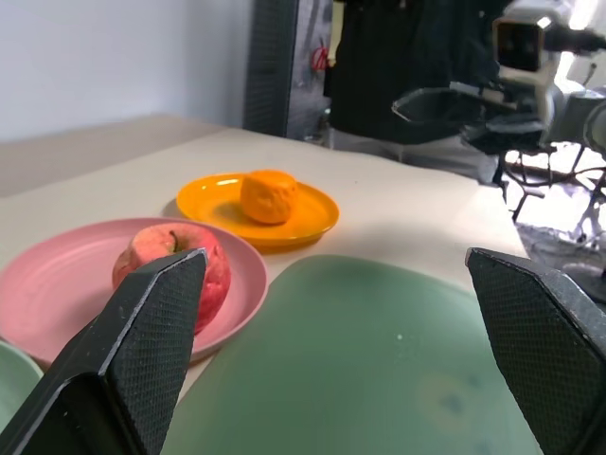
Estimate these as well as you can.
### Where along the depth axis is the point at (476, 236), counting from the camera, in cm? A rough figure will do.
Looks like 50 centimeters.

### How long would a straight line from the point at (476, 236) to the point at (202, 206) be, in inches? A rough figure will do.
14 inches or so.

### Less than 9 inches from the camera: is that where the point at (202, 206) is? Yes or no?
No

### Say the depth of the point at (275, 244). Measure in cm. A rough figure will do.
Roughly 39 centimeters.

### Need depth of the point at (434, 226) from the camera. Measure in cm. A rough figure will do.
Close to 51 centimeters.

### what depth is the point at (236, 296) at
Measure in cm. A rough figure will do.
Roughly 30 centimeters from the viewpoint.

